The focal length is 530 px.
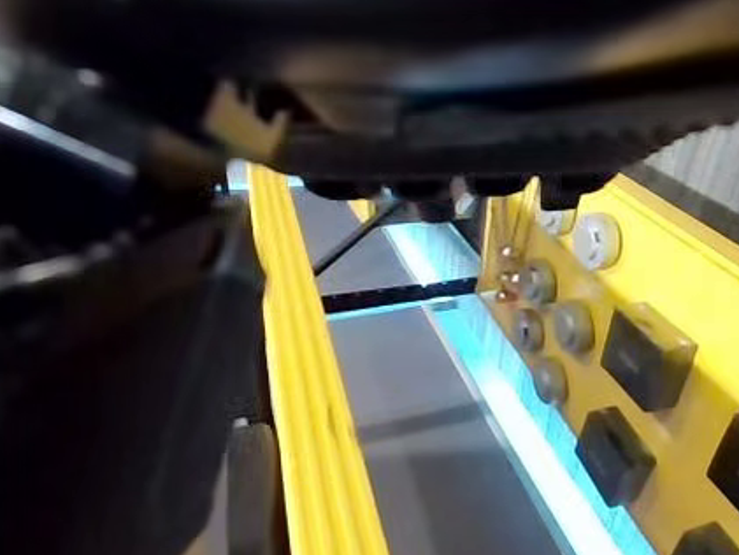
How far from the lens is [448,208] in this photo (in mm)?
108

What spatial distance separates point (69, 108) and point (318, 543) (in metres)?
0.277

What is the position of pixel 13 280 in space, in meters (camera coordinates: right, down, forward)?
(-0.027, 0.000, 0.043)

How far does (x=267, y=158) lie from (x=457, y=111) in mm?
25

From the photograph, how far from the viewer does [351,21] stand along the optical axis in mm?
48

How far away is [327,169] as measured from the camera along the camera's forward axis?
0.245ft

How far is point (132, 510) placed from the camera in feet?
0.205

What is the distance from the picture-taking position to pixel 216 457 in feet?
0.238

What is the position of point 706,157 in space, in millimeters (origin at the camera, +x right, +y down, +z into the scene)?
(586, -208, 894)

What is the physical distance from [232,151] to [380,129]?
17 millimetres

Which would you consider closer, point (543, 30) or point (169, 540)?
point (543, 30)

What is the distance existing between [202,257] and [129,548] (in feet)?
0.119

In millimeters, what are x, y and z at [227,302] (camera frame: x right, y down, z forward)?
(-17, 3, 65)

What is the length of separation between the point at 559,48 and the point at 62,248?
5.1 cm

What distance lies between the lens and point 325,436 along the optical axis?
33.6 centimetres

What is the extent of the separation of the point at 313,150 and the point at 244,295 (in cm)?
2.0

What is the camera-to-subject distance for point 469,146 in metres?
0.065

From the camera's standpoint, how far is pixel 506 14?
47 millimetres

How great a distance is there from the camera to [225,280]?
0.063 m

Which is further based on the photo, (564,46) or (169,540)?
(169,540)
